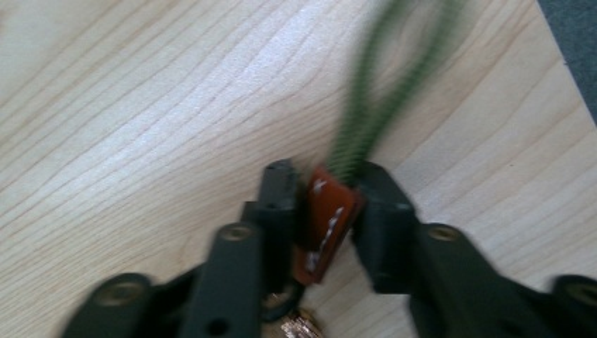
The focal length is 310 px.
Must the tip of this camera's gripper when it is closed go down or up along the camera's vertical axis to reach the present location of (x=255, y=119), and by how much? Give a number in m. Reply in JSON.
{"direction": "up", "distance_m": 0.024}

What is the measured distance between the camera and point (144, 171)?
0.109 metres

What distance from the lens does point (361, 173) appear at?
0.084m

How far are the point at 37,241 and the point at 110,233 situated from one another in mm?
28

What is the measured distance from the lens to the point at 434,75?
10.3cm

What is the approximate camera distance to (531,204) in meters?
0.111

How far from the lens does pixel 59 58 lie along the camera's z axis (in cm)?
10.3

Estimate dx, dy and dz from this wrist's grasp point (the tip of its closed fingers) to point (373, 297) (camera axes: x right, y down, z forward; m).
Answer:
(0.020, 0.043, 0.005)

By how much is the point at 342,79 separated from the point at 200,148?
0.055m

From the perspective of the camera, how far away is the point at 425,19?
100 millimetres

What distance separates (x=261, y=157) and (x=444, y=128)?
0.212 feet

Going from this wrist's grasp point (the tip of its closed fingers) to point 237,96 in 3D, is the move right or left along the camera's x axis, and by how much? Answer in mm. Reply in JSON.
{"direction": "left", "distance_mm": 30}

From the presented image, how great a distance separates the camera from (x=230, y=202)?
0.111 metres

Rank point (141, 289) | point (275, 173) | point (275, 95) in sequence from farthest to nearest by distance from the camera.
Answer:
point (275, 95), point (275, 173), point (141, 289)

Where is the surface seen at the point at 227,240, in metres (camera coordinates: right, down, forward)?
(-0.015, 0.016, 0.067)

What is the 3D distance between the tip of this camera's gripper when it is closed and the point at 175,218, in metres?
0.055

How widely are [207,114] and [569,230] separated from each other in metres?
0.138

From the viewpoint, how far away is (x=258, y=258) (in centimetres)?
6.2

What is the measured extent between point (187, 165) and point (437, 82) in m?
0.091

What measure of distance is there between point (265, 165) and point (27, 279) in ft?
0.336

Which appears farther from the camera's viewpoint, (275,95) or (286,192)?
(275,95)

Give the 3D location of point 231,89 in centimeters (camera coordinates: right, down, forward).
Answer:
(-2.3, -2.7, 10.4)

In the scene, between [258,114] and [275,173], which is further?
[258,114]

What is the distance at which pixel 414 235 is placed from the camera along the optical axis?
0.231ft

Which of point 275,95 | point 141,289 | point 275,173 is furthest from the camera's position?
point 275,95

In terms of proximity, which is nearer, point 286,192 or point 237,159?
point 286,192

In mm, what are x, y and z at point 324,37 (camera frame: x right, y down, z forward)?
(9, -44, 101)
